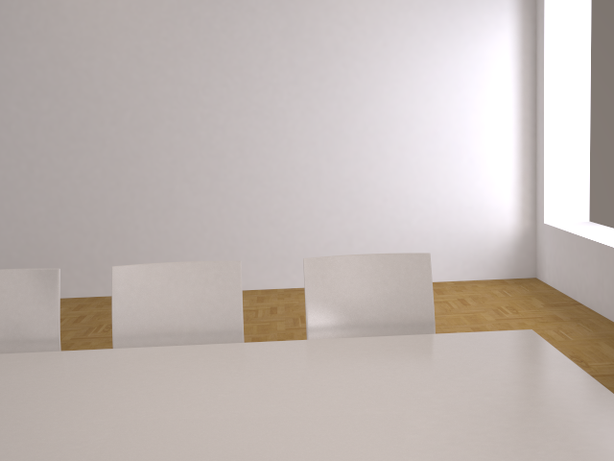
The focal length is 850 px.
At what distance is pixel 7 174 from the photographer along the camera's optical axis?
740 cm

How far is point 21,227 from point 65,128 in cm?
95

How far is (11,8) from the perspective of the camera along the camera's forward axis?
725 cm

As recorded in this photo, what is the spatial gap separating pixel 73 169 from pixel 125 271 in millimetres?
4549

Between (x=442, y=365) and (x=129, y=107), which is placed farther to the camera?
(x=129, y=107)

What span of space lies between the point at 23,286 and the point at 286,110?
179 inches

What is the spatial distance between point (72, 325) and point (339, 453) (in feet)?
16.5

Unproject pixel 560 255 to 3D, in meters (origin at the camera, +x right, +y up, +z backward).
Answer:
(2.09, -0.21, -6.96)

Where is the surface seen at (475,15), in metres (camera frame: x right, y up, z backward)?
(1.46, 1.85, -7.38)

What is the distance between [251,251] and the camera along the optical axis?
24.8 feet

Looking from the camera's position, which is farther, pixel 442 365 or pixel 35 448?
pixel 442 365

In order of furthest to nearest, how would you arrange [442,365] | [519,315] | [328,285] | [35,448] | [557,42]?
[557,42]
[519,315]
[328,285]
[442,365]
[35,448]

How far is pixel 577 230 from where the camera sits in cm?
677

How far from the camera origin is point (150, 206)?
7477 millimetres

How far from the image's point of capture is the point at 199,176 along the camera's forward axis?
7.46 m

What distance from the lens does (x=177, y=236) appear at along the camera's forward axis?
296 inches

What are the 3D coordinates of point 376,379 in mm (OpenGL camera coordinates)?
(188, -403, -2283)

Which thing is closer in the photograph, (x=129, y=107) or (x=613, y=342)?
(x=613, y=342)

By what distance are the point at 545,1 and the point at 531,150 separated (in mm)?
1266

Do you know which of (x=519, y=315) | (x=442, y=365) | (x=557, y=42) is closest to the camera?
(x=442, y=365)

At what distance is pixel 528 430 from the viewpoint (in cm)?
186

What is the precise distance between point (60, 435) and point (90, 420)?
0.36 feet

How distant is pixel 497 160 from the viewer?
24.7ft
